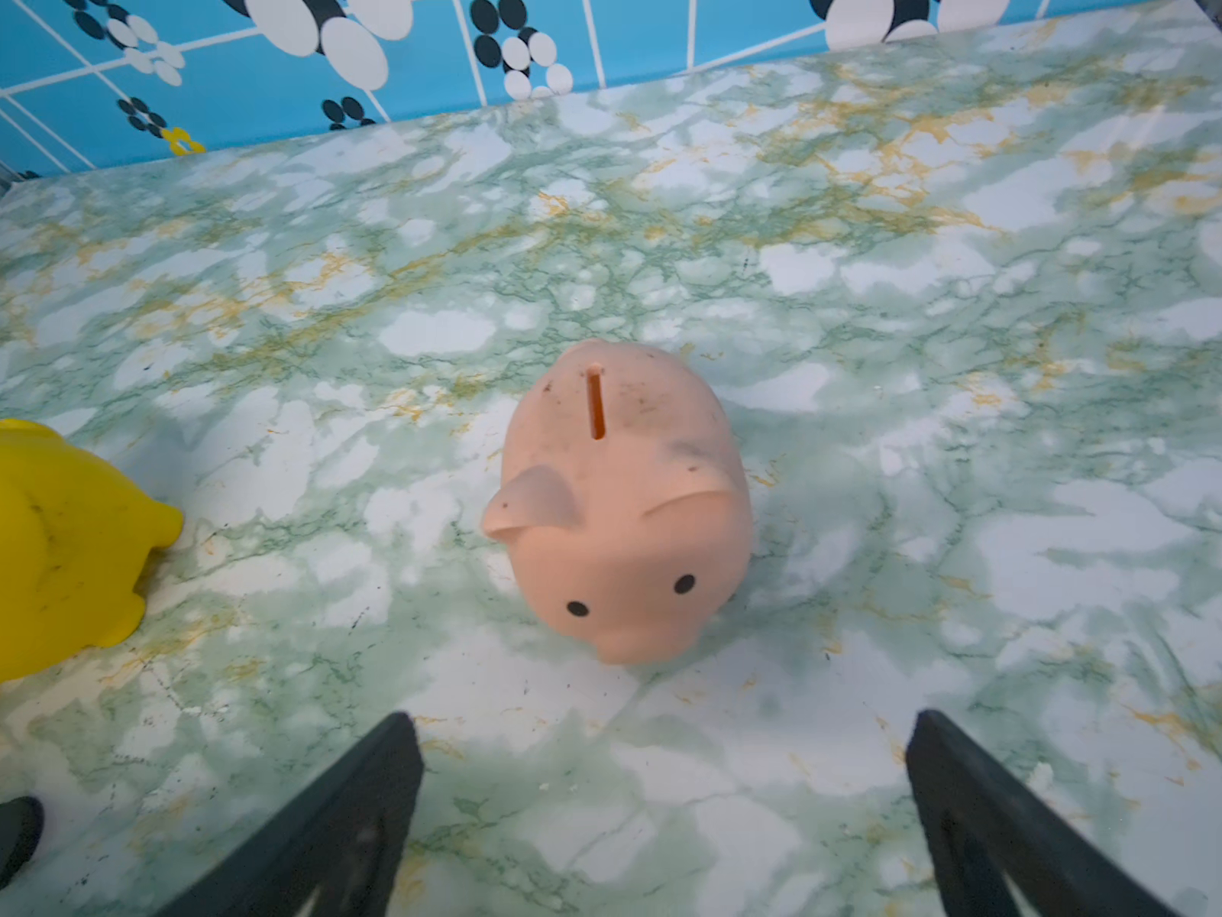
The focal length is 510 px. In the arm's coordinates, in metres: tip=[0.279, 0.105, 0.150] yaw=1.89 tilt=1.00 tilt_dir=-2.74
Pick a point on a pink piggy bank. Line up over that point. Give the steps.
Pink piggy bank: pixel (625, 508)
Where the gripper would land: (699, 759)
Gap right in the image ≈ -0.013 m
Gap up in the image ≈ 0.062 m
Image right, in the arm's axes = (cos(yaw), sin(yaw)) = (cos(1.89), sin(1.89)) = (-0.314, 0.949)
Image up, in the arm's axes = (-sin(yaw), cos(yaw)) = (-0.949, -0.314)
Move = gap right × image right + gap up × image up = -0.013 × (-0.314, 0.949) + 0.062 × (-0.949, -0.314) = (-0.055, -0.032) m
Goal = tip + move = (0.279, 0.105) + (-0.055, -0.032) = (0.224, 0.073) m
Distance to move = √((-0.055)² + (-0.032)²) = 0.064 m
Lined up before the move (within 0.02 m)? 0.064 ≥ 0.02, so no
